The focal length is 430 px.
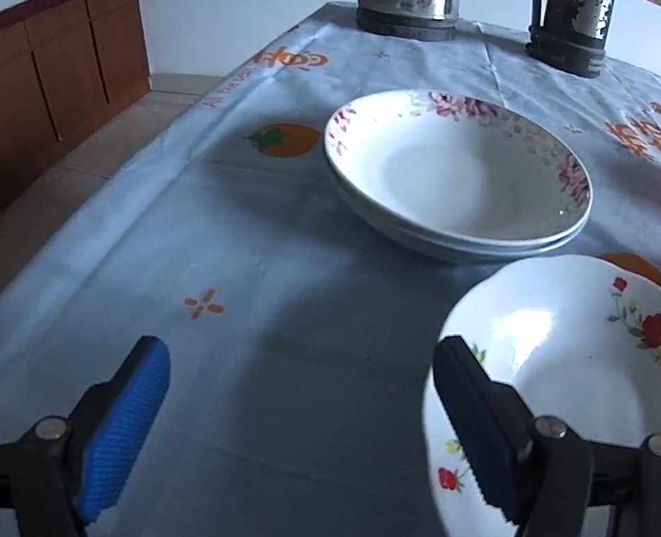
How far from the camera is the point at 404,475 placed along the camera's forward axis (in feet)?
0.490

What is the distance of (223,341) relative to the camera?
0.188m

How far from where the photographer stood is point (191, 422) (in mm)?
159

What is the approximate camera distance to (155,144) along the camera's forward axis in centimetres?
30.4

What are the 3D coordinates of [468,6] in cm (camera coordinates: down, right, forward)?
(-112.0, 62.8, 151.8)

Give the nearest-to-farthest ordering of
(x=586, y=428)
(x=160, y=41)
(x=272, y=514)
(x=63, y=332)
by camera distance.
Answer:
1. (x=272, y=514)
2. (x=586, y=428)
3. (x=63, y=332)
4. (x=160, y=41)

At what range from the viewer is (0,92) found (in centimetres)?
123.3

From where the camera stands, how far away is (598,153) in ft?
1.106

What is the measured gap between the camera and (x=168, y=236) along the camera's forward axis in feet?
0.766

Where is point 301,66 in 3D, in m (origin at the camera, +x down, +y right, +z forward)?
(-0.221, -0.029, 0.426)

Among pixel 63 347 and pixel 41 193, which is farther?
pixel 41 193

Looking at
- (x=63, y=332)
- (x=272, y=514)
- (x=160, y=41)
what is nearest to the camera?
(x=272, y=514)

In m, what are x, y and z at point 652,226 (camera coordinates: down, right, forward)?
(-0.026, 0.259, 0.265)

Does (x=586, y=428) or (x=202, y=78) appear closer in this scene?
(x=586, y=428)

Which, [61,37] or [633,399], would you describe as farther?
[61,37]

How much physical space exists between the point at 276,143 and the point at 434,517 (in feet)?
0.877

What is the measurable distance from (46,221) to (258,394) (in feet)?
5.566

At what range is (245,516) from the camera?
135 mm

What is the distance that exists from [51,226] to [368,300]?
165.4 cm

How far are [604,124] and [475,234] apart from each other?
304 millimetres

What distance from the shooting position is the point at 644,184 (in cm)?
30.7

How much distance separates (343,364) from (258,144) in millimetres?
193

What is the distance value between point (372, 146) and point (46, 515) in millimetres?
272
